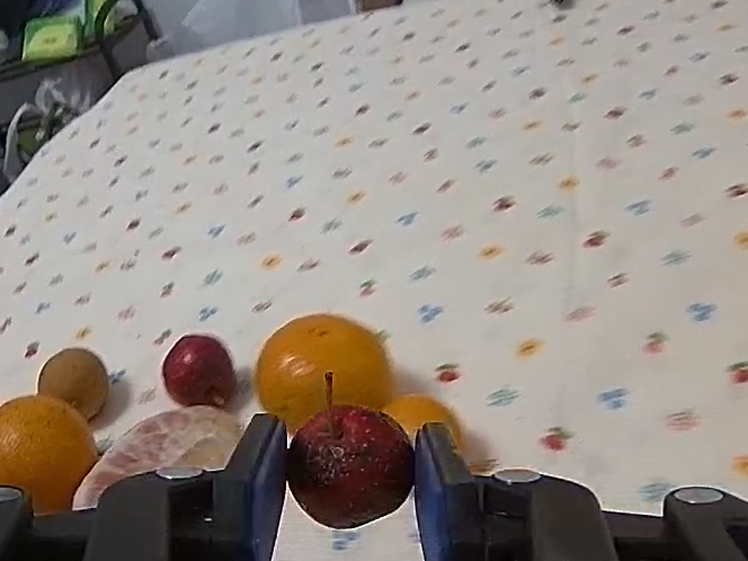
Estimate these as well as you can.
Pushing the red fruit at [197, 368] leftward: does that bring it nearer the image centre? no
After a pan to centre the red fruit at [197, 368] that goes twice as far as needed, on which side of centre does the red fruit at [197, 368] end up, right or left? right
